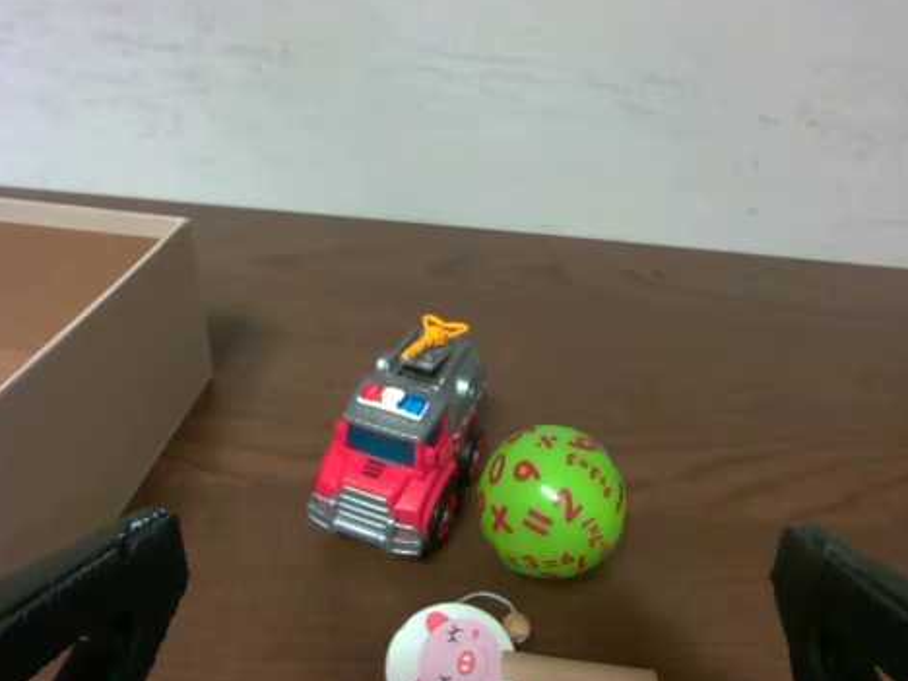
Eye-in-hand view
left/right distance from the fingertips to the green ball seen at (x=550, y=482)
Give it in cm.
3.0 centimetres right

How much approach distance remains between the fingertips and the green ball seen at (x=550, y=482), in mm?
134 millimetres

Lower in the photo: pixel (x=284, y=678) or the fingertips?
pixel (x=284, y=678)

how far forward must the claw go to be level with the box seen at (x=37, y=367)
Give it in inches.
4.9 inches

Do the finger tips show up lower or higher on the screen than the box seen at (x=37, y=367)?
lower

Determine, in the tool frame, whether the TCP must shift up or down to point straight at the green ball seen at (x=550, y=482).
down

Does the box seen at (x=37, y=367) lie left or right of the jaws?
left

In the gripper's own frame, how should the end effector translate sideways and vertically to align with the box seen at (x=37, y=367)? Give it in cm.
15.5 centimetres left, 3.0 centimetres down

